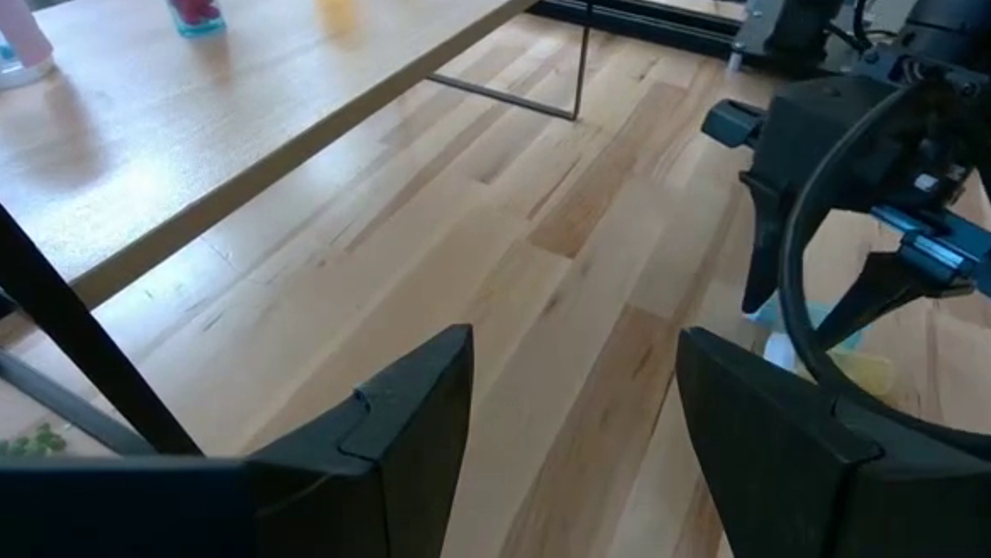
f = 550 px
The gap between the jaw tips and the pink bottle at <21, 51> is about 26.4 cm.
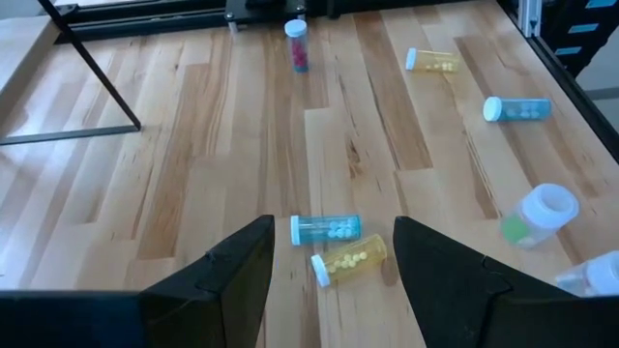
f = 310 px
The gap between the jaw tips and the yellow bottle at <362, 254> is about 17.5 cm.
